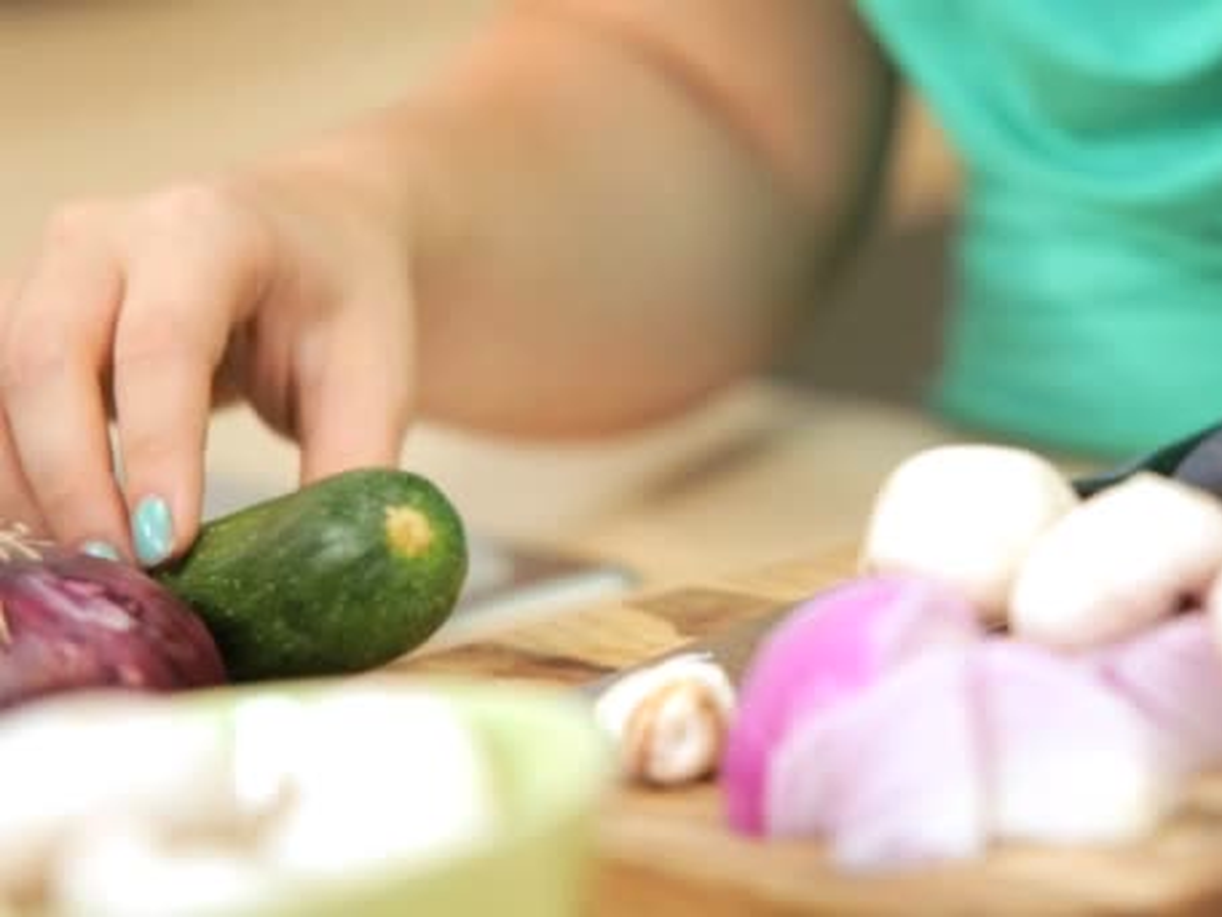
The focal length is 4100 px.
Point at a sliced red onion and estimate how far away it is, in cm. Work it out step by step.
Pixel: (829, 668)
Endpoints: (722, 768), (931, 583)
Apparent span = √((931 - 722)² + (768 - 583)²) = 279 px
True span ≈ 4.6 cm
Depth = focal length · true span / apparent span = 4100 · 4.6 / 279 = 67.6 cm
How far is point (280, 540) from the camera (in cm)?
78.4
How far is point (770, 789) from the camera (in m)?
0.65
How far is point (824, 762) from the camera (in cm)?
64.6
